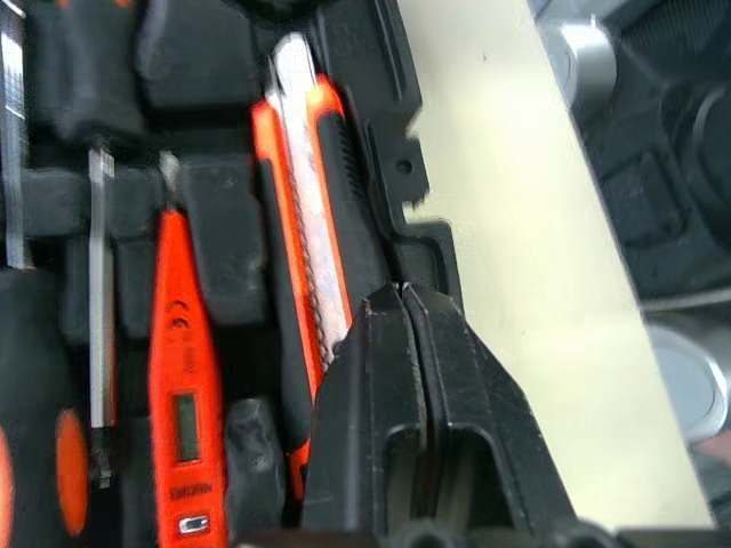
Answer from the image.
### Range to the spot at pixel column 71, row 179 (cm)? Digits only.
12.1

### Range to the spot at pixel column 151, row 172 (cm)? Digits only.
12.4

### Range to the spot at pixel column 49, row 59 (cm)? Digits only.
12.9

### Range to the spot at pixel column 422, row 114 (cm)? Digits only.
16.4

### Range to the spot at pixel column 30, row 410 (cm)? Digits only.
10.6

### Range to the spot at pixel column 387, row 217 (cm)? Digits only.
12.7

